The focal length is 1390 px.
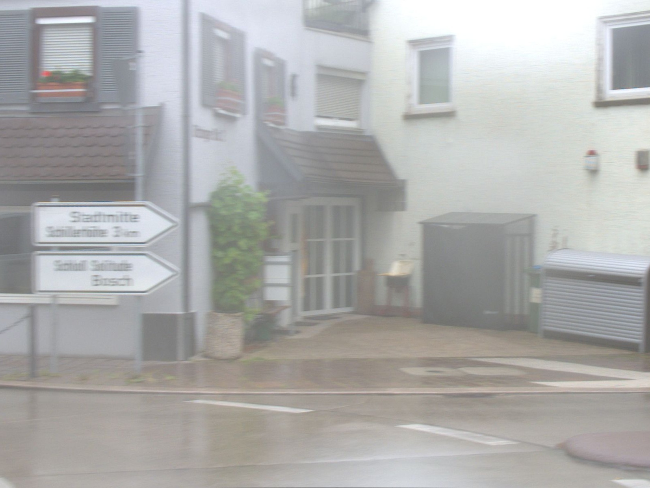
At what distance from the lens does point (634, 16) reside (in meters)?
21.3

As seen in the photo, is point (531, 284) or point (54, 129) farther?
point (531, 284)

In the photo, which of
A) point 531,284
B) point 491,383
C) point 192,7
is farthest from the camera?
point 531,284

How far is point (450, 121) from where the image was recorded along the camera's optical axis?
79.5ft

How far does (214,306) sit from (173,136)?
2371 mm

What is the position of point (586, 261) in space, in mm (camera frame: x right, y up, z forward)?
(3894, -264, 20758)

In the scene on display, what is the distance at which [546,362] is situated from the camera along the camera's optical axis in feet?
60.8

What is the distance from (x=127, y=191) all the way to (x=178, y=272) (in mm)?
2459

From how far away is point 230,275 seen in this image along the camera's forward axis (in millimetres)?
18981

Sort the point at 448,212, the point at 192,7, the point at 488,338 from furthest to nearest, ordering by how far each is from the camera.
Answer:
1. the point at 448,212
2. the point at 488,338
3. the point at 192,7

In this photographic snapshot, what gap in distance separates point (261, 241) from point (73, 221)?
3499 millimetres

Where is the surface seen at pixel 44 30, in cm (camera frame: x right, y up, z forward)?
(-363, 273, 1798)

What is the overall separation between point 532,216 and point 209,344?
22.8 feet

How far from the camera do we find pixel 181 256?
17915 millimetres

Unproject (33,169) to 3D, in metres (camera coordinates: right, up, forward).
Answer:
(-3.38, 0.86, 16.19)

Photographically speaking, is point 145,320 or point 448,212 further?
point 448,212

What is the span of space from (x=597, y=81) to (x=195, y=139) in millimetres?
7356

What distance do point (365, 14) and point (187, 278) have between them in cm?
963

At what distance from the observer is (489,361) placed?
18491 millimetres

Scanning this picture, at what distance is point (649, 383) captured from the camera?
1651 centimetres

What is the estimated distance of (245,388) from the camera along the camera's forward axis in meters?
15.9

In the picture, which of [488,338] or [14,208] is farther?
[488,338]

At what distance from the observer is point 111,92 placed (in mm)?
17796
